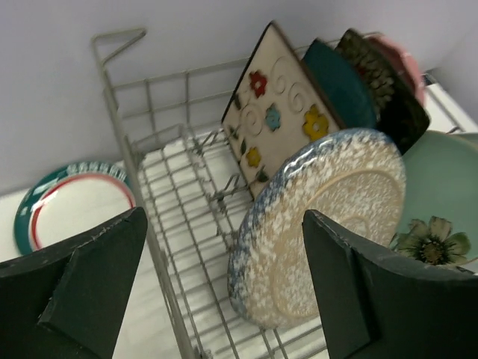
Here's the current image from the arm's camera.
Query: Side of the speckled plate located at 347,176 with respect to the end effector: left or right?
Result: right
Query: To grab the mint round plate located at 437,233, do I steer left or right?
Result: right
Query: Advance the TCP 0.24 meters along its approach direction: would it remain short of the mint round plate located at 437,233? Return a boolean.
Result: false
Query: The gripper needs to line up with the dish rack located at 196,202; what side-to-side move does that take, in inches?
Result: left by 2 inches
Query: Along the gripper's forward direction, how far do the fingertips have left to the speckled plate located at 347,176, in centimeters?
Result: roughly 11 centimeters
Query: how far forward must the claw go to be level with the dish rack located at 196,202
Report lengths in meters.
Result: roughly 0.21 meters
